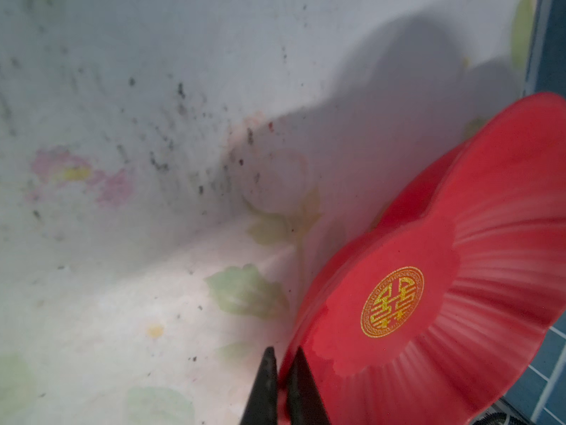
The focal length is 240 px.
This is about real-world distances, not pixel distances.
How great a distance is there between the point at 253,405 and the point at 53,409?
0.353 ft

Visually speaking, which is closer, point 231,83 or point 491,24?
point 231,83

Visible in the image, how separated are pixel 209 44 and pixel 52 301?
0.105 meters

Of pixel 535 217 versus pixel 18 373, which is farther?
pixel 535 217

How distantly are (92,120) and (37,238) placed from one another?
0.043 m

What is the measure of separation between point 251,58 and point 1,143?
0.265ft

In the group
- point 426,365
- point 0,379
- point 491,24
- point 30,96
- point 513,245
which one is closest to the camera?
point 30,96

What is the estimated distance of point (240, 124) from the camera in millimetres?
95

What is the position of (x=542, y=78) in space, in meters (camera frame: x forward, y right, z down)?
(0.157, 0.165, -0.080)

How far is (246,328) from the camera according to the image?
13.1cm

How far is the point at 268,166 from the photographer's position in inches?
4.14

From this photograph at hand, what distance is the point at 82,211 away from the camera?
83 millimetres

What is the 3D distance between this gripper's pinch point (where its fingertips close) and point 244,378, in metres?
0.071

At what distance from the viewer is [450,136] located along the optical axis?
0.144 meters

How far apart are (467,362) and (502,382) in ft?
0.075

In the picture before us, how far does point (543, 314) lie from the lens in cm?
16.1

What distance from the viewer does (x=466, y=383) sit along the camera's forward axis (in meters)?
0.170

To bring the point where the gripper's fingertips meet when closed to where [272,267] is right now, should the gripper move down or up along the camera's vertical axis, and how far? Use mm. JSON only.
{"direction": "up", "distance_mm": 27}

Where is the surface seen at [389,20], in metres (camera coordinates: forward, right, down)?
(0.105, 0.045, -0.076)

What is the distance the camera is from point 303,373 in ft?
0.248

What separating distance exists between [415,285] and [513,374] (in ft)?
0.335

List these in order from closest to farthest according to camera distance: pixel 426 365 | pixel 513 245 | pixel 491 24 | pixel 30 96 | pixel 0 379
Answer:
pixel 30 96, pixel 0 379, pixel 491 24, pixel 513 245, pixel 426 365

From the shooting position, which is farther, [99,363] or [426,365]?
[426,365]

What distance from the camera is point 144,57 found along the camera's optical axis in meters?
0.077

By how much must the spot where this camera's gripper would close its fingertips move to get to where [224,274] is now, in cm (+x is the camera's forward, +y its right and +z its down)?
(2.2, -2.6, -2.6)

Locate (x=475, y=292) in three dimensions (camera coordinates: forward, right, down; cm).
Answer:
(16.9, 13.7, 5.3)

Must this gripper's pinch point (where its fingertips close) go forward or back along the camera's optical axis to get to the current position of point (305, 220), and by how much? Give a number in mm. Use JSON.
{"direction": "forward", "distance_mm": 30}
